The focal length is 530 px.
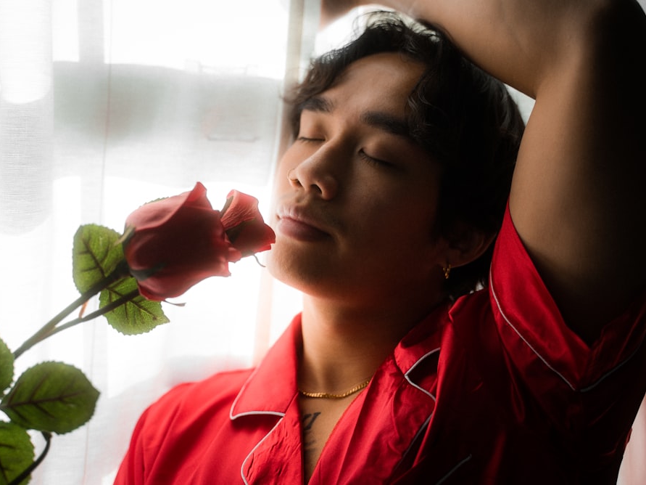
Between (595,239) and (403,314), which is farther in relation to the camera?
(403,314)

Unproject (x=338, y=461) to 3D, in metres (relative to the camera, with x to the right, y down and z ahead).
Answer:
(0.02, 0.30, 0.72)

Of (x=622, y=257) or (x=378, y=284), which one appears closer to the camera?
(x=622, y=257)

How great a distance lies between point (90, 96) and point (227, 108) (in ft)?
0.75

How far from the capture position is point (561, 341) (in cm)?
65

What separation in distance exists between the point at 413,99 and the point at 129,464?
0.77 m

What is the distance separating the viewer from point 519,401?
69 cm

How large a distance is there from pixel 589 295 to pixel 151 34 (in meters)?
0.74

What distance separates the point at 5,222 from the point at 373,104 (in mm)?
558

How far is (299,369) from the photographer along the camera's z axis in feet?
3.14

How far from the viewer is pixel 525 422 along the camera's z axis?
0.69 metres

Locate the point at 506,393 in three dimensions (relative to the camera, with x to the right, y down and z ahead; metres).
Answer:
(0.24, 0.20, 0.71)

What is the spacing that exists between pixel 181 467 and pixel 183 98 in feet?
2.01

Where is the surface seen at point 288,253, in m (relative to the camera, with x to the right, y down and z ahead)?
(-0.05, 0.02, 0.77)

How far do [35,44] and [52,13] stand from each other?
0.23 ft

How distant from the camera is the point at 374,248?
79 cm

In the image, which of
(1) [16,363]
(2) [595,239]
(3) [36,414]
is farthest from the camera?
(1) [16,363]

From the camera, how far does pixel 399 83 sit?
0.84 m

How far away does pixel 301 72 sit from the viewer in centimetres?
101

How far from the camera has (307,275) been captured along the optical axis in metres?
0.77

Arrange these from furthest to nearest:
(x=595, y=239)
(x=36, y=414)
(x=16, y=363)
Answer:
(x=16, y=363), (x=595, y=239), (x=36, y=414)

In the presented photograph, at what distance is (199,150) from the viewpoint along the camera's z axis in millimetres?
935

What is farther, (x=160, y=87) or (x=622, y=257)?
(x=160, y=87)
